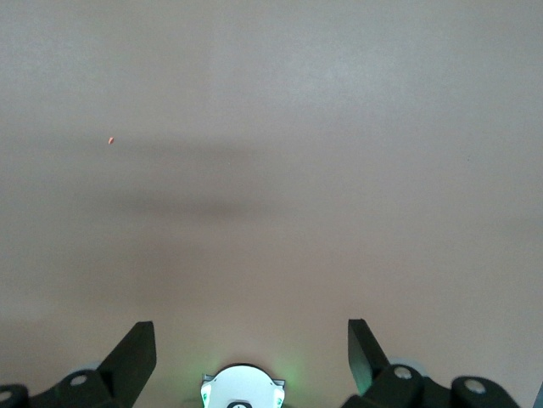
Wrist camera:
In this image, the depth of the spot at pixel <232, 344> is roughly 725 mm.
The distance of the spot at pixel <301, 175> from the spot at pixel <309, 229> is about 109 mm.
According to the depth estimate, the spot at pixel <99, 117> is 581 mm from the camera.
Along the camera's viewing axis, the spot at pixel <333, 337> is 716 mm out.
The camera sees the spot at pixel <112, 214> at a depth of 636 mm.
